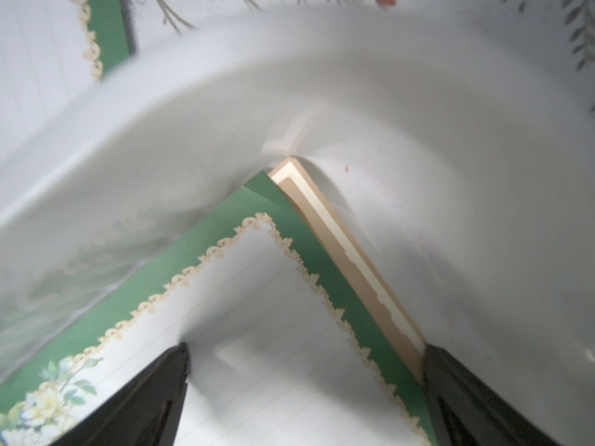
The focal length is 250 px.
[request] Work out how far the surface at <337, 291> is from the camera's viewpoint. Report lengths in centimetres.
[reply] 9.2 centimetres
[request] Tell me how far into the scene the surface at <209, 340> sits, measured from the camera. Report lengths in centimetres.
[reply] 9.5 centimetres
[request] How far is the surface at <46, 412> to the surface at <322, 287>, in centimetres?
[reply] 11.4 centimetres
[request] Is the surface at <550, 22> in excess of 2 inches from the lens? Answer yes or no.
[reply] yes
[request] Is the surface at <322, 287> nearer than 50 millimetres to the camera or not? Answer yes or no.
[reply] no
